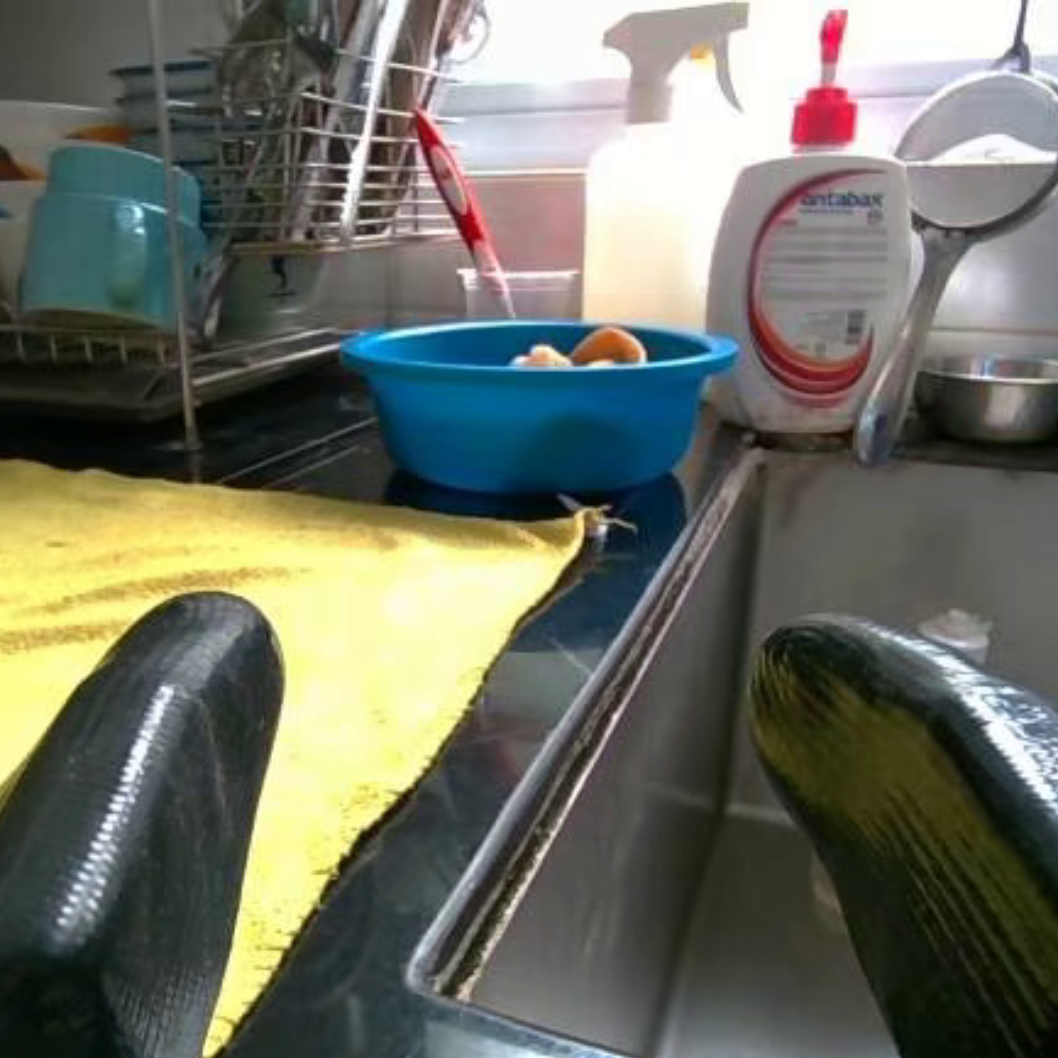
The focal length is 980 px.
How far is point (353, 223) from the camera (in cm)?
43.9
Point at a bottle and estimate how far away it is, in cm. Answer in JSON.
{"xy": [812, 255], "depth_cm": 46.4}
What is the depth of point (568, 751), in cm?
21.0
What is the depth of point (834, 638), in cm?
8.9
